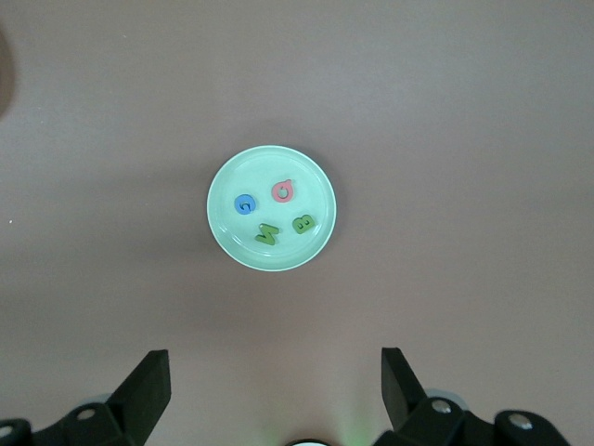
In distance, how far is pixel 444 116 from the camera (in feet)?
1.759

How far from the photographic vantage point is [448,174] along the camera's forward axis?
55.9 cm

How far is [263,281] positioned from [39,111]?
432mm

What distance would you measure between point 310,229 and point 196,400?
1.317 ft

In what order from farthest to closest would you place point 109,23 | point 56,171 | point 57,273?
point 57,273
point 56,171
point 109,23

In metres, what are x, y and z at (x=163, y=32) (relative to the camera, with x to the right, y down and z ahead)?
(-0.193, -0.275, 0.509)

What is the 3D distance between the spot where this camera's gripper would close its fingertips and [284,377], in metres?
0.544

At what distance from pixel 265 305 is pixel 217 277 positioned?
0.314 ft

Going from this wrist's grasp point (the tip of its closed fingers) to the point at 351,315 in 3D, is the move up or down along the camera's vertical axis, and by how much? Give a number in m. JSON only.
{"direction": "down", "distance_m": 0.098}

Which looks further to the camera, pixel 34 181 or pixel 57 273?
pixel 57 273

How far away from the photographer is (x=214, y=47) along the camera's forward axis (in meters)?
0.514

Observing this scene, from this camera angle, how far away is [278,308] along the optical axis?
0.622 m

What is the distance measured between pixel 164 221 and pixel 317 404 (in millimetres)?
438

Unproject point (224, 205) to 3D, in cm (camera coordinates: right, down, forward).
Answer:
(-11.8, -2.9, 56.8)

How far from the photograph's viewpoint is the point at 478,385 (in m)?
0.662

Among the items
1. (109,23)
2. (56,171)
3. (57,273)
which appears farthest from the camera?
(57,273)

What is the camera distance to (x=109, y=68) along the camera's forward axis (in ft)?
1.711

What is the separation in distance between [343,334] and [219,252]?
0.854ft

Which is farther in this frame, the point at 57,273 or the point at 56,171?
the point at 57,273

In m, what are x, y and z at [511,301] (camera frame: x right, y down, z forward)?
(0.368, 0.133, 0.616)

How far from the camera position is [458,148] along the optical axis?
548 millimetres

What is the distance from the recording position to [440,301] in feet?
2.024

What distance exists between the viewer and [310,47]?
0.513 m

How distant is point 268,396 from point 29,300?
45.9 centimetres

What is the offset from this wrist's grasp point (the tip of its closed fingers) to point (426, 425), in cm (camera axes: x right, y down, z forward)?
(4.5, -0.6, -6.8)

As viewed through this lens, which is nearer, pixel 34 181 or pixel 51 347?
pixel 34 181

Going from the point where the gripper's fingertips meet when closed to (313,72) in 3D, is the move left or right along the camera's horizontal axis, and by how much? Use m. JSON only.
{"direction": "right", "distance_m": 0.031}
